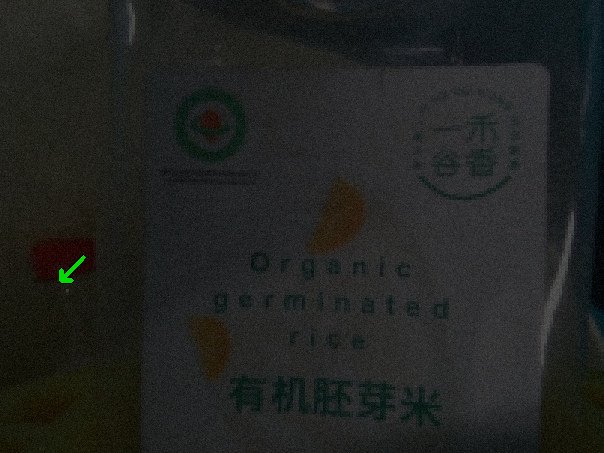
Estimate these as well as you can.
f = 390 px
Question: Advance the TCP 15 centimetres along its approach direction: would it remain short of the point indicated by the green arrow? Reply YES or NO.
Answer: NO

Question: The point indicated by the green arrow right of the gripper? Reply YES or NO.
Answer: NO

